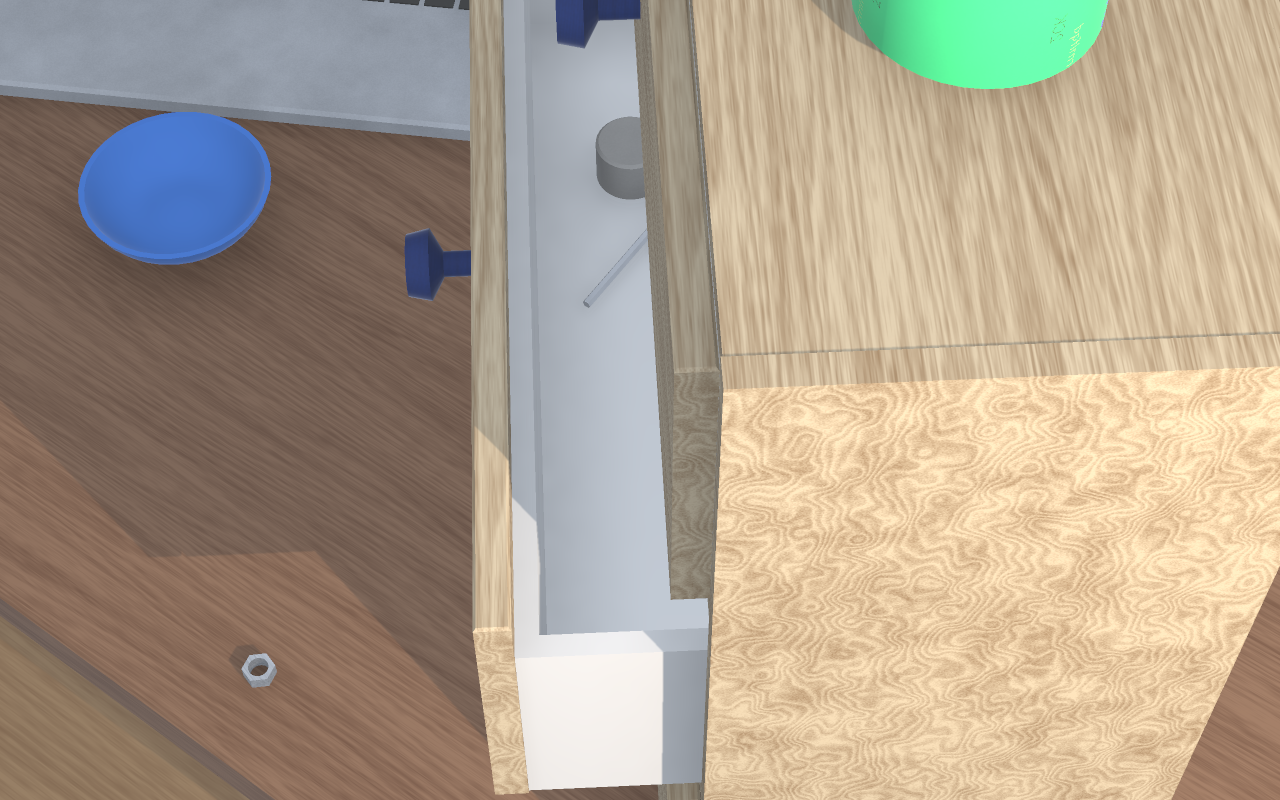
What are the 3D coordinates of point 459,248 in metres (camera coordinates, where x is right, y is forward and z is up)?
(-0.091, 1.113, 0.077)

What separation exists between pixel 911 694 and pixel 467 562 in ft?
1.15

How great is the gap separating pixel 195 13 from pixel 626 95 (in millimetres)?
329

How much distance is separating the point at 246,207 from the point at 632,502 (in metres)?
0.36

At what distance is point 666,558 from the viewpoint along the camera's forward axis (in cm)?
83.8

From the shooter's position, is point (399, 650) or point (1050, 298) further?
point (399, 650)

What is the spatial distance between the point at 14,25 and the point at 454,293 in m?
0.30

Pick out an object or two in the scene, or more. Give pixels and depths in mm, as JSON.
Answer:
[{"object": "bowl", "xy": [175, 187], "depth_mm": 1131}, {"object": "cylinder", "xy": [621, 158], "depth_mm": 922}]

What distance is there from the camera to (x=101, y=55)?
46.19 inches

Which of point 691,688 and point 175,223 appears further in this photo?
point 175,223

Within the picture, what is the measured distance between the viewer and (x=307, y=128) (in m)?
1.16

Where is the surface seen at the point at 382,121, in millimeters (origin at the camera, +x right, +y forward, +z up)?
(-134, 1148, 145)

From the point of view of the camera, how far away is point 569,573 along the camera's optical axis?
834 millimetres

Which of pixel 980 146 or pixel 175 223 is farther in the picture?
pixel 175 223

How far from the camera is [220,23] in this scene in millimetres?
1186

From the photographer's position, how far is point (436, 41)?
117.8 centimetres

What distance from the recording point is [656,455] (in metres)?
0.86

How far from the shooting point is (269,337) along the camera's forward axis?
1.08 metres
